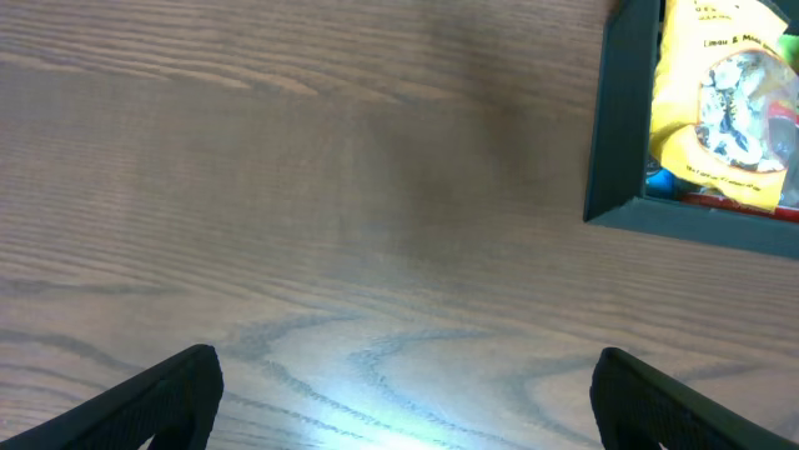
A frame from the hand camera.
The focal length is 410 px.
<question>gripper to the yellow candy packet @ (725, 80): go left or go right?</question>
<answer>right</answer>
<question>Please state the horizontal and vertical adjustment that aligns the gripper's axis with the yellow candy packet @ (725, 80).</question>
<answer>right: 21.1 centimeters / up: 4.2 centimeters</answer>
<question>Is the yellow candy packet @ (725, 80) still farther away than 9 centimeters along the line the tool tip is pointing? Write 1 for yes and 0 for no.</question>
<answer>1</answer>
